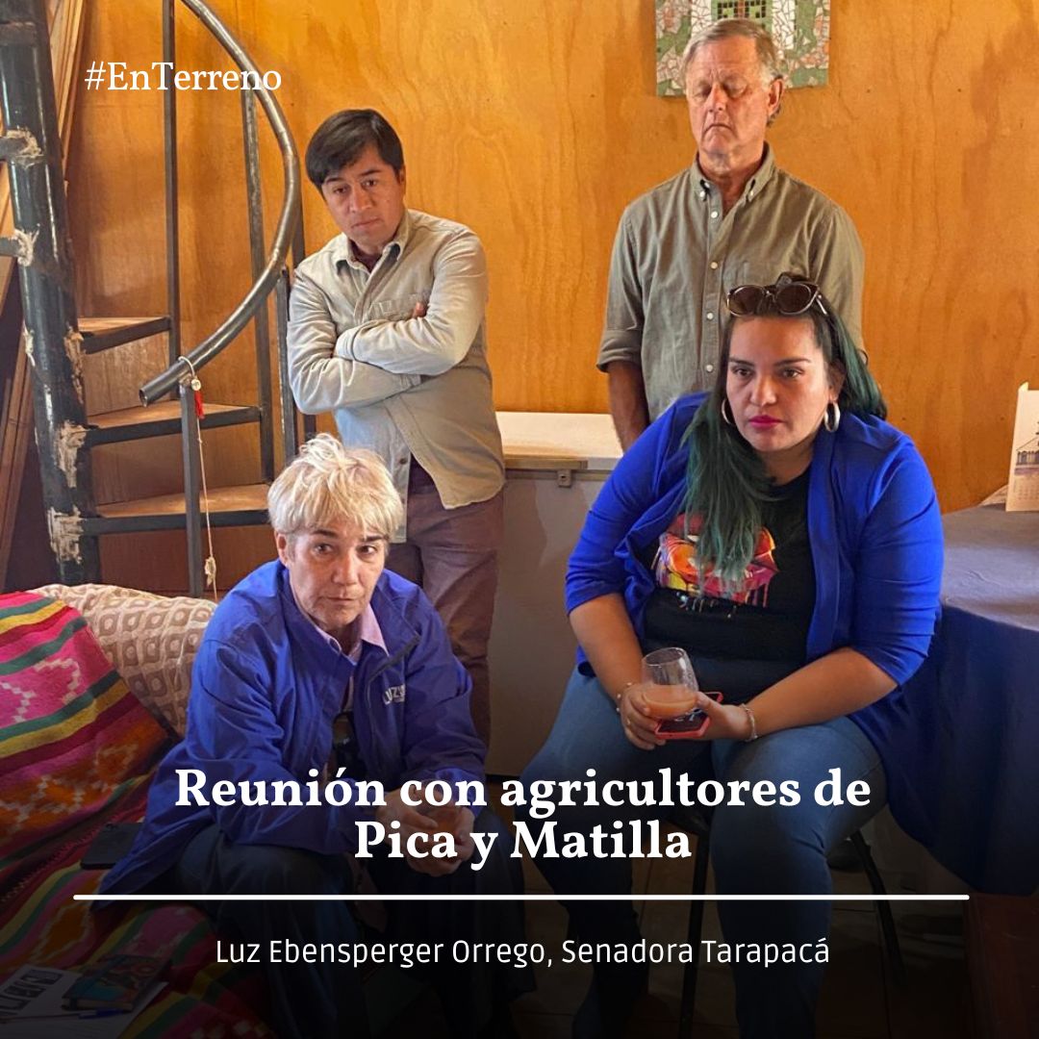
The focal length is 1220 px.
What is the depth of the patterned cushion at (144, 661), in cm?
176.4
